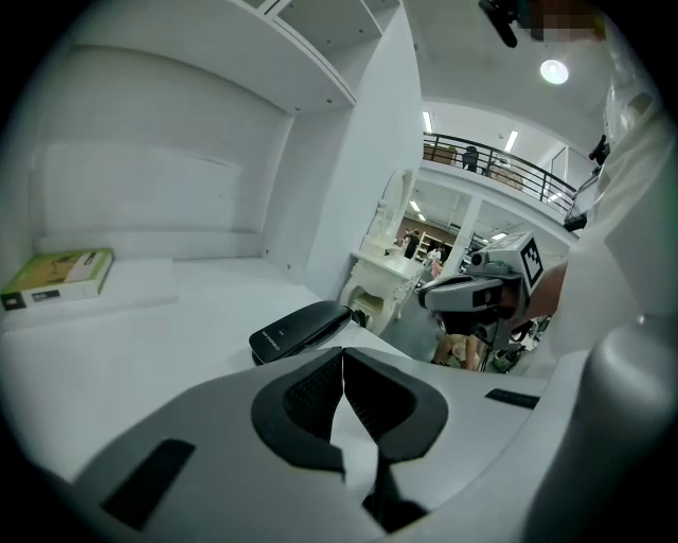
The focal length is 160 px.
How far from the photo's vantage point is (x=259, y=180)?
0.417 metres

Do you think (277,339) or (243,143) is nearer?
(277,339)

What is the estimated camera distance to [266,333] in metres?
0.203

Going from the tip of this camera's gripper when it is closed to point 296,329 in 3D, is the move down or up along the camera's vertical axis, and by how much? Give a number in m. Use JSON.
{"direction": "down", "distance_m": 0.032}

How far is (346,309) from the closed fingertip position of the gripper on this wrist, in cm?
19.0

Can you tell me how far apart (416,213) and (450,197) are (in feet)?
4.644

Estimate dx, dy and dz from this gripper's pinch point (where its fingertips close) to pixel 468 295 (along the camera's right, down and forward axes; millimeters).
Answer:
(144, -24, 48)

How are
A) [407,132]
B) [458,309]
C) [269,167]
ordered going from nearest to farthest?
[458,309], [269,167], [407,132]

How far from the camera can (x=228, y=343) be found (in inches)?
7.98

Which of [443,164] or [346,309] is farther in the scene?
[443,164]

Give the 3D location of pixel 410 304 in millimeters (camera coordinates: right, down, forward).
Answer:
(1075, 518, 2287)

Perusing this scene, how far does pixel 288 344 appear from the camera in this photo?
7.75 inches

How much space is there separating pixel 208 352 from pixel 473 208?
353.0 cm

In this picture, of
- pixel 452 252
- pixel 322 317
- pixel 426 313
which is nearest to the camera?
pixel 322 317

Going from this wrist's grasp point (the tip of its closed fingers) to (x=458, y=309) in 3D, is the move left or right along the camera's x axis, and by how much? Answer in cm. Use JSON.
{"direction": "right", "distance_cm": 13.4}

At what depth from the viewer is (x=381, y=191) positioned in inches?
41.95

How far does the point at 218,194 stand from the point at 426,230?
5.360 meters

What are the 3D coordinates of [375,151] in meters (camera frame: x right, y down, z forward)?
(0.210, -0.706, 0.802)

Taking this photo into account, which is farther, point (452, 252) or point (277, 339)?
point (452, 252)

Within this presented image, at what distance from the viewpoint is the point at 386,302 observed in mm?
1015

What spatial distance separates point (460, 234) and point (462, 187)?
88.9 cm

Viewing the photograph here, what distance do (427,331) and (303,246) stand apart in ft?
6.301

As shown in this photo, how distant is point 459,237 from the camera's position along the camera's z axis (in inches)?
97.88

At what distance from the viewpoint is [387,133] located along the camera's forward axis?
79.9 cm

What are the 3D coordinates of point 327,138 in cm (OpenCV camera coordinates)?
(-2.9, -32.9, 33.0)

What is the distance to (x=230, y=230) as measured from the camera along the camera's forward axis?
0.414 metres

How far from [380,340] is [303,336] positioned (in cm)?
19.3
